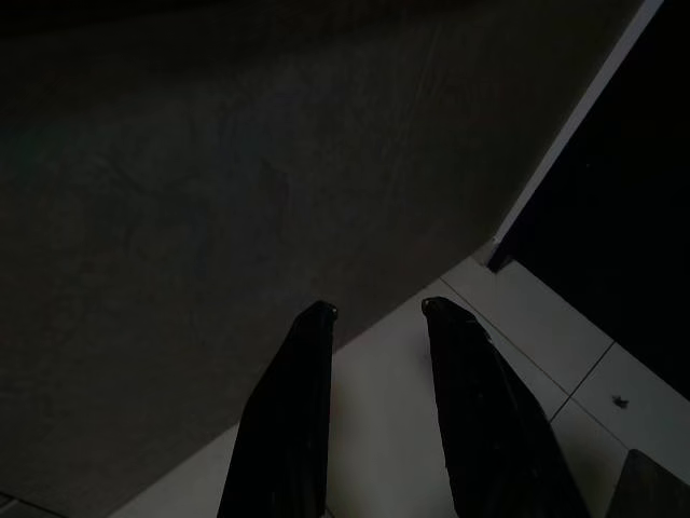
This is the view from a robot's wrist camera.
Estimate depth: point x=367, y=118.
roughly 39.2 cm
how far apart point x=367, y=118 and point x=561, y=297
roughly 93.3 cm
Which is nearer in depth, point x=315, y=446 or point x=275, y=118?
point x=315, y=446
